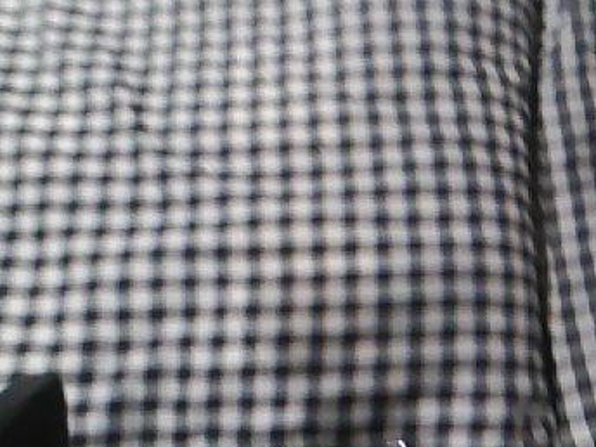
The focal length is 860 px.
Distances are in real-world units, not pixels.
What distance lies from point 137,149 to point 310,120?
4.68 inches

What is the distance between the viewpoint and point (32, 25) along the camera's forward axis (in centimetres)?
72.7

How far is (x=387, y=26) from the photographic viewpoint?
0.651 m

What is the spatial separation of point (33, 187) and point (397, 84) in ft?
0.879

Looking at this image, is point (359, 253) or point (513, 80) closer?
point (359, 253)

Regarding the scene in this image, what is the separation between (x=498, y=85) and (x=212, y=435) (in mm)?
331

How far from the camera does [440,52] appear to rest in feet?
2.089

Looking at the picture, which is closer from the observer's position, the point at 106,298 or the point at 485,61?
the point at 106,298

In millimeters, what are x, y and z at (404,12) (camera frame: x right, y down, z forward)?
(82, -161, 654)

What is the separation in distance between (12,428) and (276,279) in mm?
455

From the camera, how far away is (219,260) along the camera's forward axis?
1.839 feet

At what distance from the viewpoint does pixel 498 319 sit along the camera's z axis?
0.556 metres

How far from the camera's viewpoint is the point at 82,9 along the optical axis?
74.8cm

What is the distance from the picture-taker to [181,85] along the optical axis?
618mm

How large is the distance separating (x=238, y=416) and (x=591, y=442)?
0.229 metres

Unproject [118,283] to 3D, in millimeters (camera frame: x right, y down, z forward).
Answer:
(-111, 37, 558)

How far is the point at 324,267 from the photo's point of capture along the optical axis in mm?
550

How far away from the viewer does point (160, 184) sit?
587 mm

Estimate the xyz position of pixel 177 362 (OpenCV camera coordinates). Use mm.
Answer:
(-73, 86, 542)

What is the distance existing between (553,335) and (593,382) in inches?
1.67

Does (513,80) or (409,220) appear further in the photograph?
(513,80)
